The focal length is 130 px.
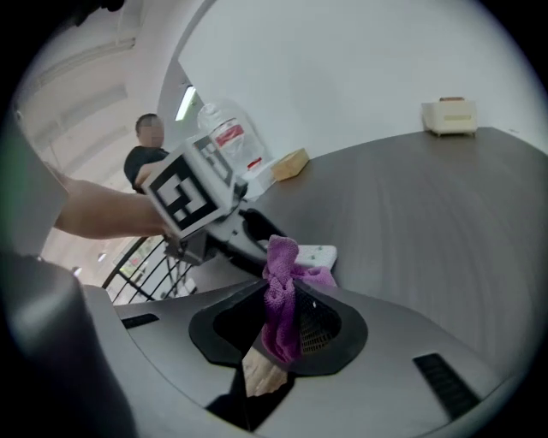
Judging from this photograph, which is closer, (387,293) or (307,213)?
(387,293)

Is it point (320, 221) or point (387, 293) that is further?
point (320, 221)

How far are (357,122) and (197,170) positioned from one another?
699 mm

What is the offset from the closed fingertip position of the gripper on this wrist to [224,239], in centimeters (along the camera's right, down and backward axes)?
(-4.4, -3.1, -1.0)

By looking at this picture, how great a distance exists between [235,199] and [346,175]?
327mm

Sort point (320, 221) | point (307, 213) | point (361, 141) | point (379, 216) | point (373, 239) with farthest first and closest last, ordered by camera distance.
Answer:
point (361, 141) → point (307, 213) → point (320, 221) → point (379, 216) → point (373, 239)

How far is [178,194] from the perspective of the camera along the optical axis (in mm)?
86

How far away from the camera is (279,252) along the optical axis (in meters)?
0.112

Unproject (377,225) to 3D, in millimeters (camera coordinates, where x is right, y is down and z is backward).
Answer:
(148, 13, -166)

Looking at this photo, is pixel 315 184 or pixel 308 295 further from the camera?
pixel 315 184

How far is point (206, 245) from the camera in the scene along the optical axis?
0.116m

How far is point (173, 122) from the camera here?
7.788ft

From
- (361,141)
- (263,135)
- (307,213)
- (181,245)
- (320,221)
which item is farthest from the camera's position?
(263,135)

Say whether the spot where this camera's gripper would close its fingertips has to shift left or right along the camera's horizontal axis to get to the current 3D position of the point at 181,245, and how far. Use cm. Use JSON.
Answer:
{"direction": "left", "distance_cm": 9.7}

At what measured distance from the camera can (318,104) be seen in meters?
0.489

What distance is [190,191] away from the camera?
0.086 meters

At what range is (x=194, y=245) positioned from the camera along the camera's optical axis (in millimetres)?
112

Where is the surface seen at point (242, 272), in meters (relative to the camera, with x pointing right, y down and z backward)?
(-0.069, 0.107, -0.232)

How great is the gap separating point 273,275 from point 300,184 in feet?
1.318

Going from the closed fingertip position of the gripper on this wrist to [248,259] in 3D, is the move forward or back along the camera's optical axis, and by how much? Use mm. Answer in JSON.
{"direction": "forward", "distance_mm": 27}

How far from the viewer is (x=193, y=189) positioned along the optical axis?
0.086m

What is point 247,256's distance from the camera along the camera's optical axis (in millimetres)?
131

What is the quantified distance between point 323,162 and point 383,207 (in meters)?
0.420

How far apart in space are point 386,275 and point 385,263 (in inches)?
0.62

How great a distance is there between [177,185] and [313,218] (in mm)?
235

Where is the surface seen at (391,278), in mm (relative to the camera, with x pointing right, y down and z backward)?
(121, 66, -104)

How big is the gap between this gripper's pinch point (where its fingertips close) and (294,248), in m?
0.033
